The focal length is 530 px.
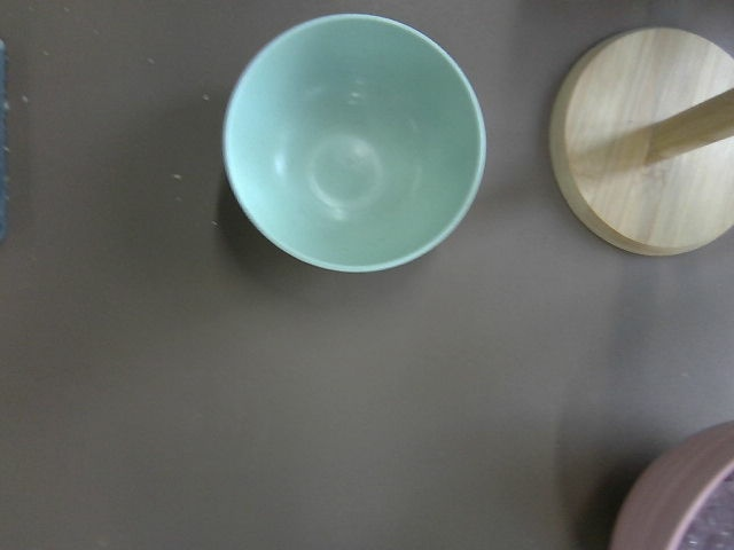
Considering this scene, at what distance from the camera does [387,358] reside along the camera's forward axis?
32.9 cm

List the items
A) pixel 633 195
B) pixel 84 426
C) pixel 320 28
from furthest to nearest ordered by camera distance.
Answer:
1. pixel 633 195
2. pixel 84 426
3. pixel 320 28

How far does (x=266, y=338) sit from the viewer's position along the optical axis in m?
0.321

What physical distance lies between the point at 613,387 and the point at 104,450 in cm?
31.6

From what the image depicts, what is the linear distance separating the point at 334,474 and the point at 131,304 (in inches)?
6.24

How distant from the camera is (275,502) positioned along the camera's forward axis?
1.041ft

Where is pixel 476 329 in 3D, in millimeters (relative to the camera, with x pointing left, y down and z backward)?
(-69, 36, -337)

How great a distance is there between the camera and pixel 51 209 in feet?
1.014

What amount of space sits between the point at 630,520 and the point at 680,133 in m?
0.225

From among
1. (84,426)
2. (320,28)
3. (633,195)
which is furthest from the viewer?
(633,195)

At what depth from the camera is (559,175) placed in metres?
0.345

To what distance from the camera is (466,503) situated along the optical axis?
0.331m

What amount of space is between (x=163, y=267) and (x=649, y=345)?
12.36 inches

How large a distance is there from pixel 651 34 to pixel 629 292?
0.557ft

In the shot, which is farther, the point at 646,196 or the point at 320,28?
the point at 646,196

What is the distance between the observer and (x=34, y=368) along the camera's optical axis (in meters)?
0.304

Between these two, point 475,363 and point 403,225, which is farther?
point 475,363

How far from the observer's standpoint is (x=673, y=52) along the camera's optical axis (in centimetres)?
34.7

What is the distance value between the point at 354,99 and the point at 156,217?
13.8 cm

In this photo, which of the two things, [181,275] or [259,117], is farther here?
[181,275]

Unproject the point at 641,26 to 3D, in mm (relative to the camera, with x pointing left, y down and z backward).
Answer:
(-186, -168, -359)

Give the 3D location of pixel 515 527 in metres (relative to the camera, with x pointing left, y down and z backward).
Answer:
(-0.093, 0.161, -0.334)

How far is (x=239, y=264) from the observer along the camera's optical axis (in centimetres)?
32.1
